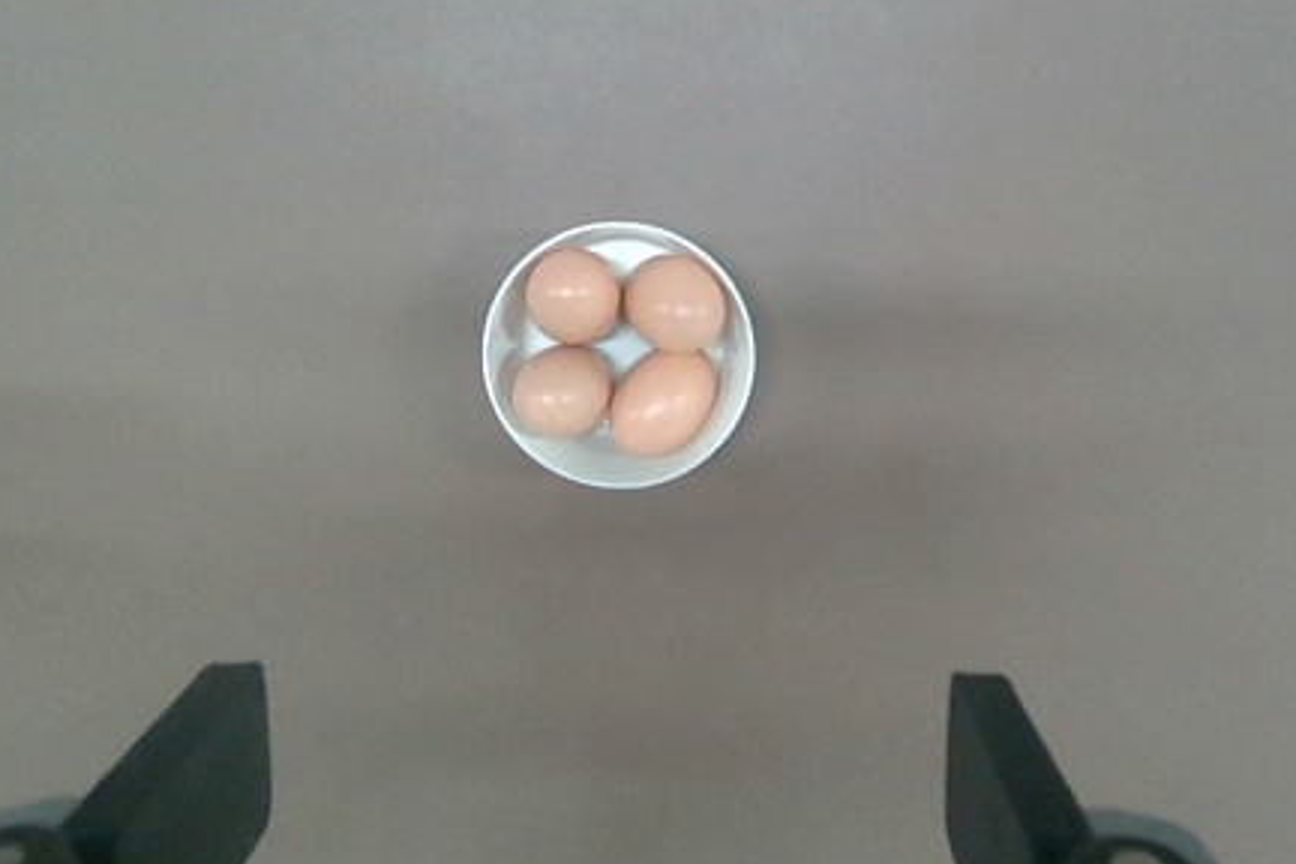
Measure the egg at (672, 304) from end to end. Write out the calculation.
Actual size ≈ 4.3 cm
Endpoints: (625, 304), (724, 304)
Size in pixels = 724 − 625 = 99 px
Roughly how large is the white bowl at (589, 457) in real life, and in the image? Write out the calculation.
Actual size ≈ 12.0 cm
Endpoints: (484, 355), (754, 355)
Size in pixels = 754 − 484 = 270 px
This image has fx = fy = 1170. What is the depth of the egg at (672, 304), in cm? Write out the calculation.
Depth = focal length × actual size ÷ size in pixels = 1170 × 4.3 ÷ 99 = 50.8 cm
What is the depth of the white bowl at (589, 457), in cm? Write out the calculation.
Depth = focal length × actual size ÷ size in pixels = 1170 × 12.0 ÷ 270 = 52.0 cm
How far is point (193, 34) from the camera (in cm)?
53.2
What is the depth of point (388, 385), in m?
0.556
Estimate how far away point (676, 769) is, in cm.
58.4
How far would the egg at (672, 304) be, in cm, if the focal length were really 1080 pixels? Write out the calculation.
Depth = focal length × actual size ÷ size in pixels = 1080 × 4.3 ÷ 99 = 46.9 cm
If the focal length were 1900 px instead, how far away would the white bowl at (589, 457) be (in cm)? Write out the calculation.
Depth = focal length × actual size ÷ size in pixels = 1900 × 12.0 ÷ 270 = 84.4 cm
